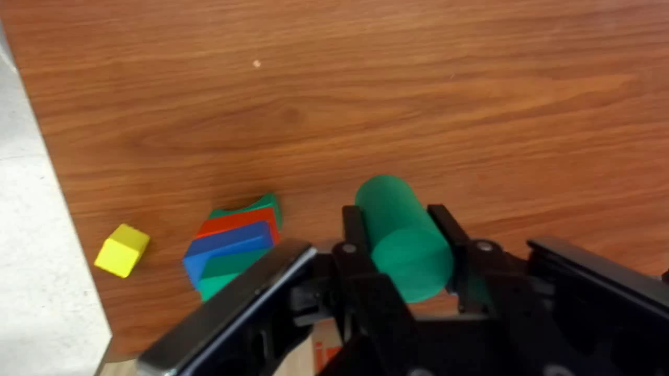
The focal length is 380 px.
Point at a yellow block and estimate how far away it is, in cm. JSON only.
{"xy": [124, 246], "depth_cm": 32.2}
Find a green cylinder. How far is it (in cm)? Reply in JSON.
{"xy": [412, 256], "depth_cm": 13.5}
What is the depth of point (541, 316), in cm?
8.9
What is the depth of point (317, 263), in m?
0.124
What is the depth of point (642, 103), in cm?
35.1
